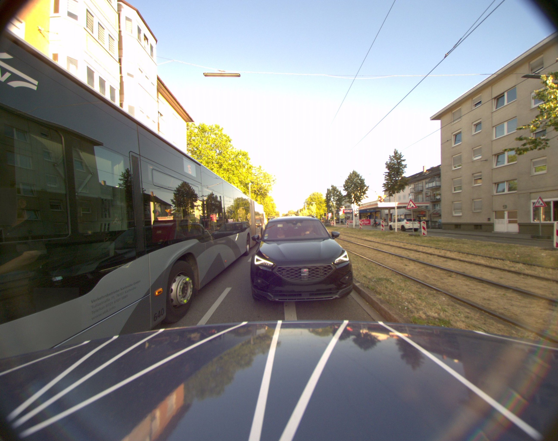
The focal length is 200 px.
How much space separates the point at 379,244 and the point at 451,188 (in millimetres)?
18854

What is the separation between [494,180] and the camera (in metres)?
18.8

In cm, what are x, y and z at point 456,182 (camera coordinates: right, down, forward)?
(2051, -466, 2284)

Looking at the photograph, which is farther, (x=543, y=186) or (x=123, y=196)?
(x=543, y=186)

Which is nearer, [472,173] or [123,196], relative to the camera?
[123,196]

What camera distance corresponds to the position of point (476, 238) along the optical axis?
51.5 feet

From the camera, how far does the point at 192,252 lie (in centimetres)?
355

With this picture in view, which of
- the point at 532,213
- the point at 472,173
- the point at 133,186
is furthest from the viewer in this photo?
the point at 472,173

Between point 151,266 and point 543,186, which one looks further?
point 543,186

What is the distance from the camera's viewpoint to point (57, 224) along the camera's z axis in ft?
4.77

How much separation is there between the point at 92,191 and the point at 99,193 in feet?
0.21

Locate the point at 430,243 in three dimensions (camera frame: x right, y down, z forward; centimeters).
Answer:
(916, 129, 1193)

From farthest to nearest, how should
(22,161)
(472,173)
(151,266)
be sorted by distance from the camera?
1. (472,173)
2. (151,266)
3. (22,161)

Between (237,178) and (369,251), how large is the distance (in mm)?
27797

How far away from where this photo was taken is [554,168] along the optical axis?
14.6 metres

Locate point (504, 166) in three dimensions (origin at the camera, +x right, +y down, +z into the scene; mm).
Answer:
(20615, -5176, 17962)

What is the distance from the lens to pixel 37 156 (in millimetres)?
1346

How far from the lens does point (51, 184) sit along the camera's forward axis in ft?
4.80

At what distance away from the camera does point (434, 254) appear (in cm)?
863

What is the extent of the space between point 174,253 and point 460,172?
2989 cm

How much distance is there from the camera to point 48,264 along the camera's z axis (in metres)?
1.39

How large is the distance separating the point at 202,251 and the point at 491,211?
26.8m

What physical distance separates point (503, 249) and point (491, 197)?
14626mm
